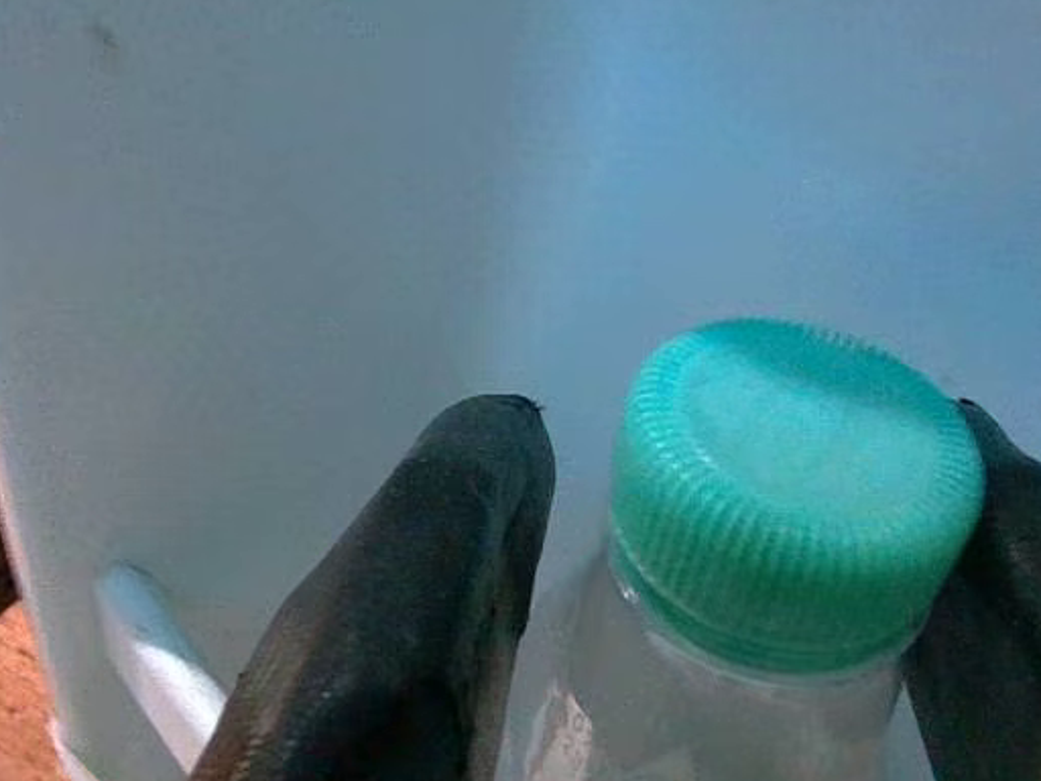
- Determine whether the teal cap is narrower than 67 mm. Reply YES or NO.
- YES
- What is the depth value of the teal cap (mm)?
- ~69 mm
